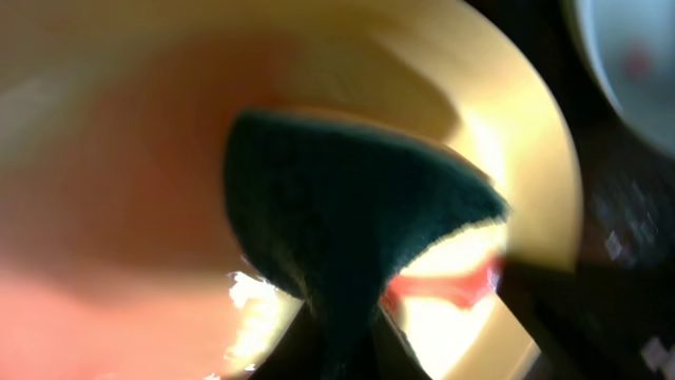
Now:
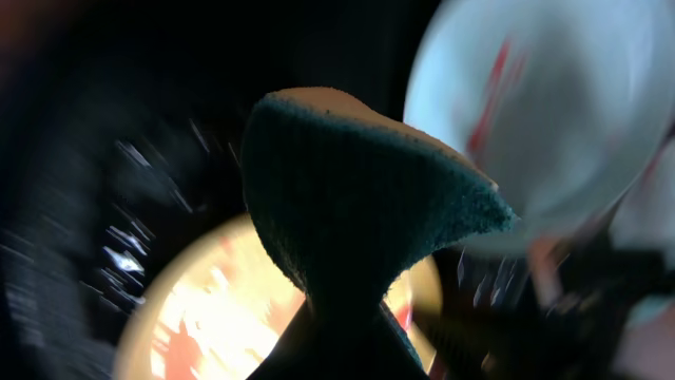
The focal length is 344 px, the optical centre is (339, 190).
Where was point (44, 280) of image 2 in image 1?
out of view
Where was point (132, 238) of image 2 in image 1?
out of view
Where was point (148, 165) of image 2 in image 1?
out of view
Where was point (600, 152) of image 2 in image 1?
out of view
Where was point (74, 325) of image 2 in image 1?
out of view
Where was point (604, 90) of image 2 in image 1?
out of view
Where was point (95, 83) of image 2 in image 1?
out of view
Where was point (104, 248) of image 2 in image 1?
out of view
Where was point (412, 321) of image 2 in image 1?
[503, 283]
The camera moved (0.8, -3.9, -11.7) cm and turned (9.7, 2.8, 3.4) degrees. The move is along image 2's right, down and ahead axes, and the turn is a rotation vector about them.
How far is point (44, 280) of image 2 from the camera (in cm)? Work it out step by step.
In image 1: out of view, so can't triangulate
Depth by eye ≈ 15.3 cm
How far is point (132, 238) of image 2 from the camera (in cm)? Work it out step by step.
In image 1: out of view, so can't triangulate
Depth by eye ≈ 16.5 cm
